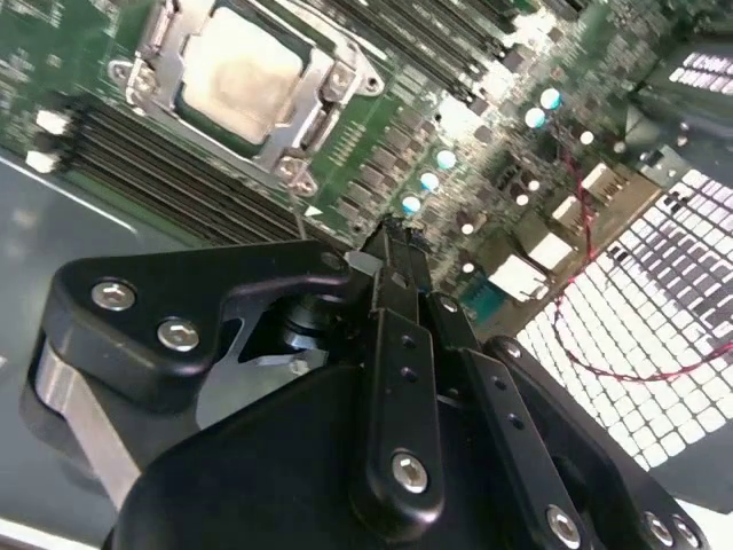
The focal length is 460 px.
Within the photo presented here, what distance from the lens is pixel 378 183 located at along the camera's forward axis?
211 mm

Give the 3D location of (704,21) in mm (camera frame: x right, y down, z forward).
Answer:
(132, -97, 174)

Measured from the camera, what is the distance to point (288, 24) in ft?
0.590

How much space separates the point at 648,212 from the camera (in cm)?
18.2

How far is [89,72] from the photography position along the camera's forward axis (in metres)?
0.195

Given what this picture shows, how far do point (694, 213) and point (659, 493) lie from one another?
11.9 cm

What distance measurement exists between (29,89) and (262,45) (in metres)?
0.110

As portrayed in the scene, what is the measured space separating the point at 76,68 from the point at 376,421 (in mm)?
210

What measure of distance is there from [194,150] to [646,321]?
20.0 cm

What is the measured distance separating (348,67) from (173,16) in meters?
0.072

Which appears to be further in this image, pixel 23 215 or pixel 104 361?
pixel 23 215

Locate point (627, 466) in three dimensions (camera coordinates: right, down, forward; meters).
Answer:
(0.052, 0.038, 0.089)

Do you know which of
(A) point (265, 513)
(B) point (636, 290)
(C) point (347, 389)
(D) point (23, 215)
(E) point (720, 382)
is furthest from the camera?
(D) point (23, 215)

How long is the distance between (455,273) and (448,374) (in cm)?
14.5

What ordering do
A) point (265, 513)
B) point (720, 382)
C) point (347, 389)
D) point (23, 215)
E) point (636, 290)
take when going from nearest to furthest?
point (265, 513) → point (347, 389) → point (720, 382) → point (636, 290) → point (23, 215)

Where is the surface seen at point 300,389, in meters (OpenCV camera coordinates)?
(-0.011, 0.020, 0.077)

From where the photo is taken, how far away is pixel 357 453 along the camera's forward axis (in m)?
0.065

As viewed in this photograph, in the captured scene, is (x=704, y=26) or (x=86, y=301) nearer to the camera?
(x=86, y=301)

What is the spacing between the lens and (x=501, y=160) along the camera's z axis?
8.26 inches

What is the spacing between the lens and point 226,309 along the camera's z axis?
0.084 m

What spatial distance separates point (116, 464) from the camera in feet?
0.208

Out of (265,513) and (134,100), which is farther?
(134,100)

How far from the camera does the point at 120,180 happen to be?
8.56 inches
